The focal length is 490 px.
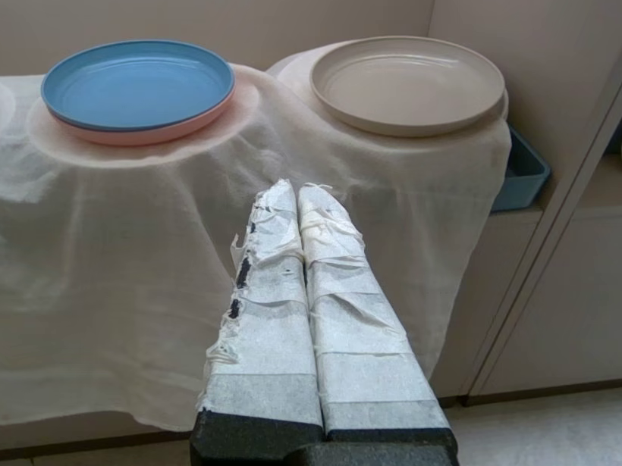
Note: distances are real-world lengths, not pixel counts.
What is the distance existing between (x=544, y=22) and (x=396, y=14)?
28.1 centimetres

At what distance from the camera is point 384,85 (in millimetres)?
568

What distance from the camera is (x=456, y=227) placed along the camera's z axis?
510 mm

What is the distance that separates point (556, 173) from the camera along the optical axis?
513mm

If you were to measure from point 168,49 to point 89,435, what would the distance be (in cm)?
58.3

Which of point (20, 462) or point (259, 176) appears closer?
point (259, 176)

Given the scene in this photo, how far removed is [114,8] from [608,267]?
0.714m

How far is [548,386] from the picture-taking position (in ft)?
2.579

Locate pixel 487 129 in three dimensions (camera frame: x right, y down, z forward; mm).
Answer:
(168, -100, 493)

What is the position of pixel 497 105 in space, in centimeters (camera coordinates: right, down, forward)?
(18.4, -12.7, 51.0)

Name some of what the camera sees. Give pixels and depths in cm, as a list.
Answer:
- white cloth (20, 255): 41.1 cm

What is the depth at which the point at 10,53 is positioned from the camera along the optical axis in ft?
2.131

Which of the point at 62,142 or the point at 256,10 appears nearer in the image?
the point at 62,142

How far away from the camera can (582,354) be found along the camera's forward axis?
0.741 m

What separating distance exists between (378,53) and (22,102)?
419 millimetres

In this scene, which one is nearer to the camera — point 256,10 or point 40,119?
point 40,119

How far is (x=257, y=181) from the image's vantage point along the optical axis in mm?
467

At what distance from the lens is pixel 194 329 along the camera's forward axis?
0.483 m
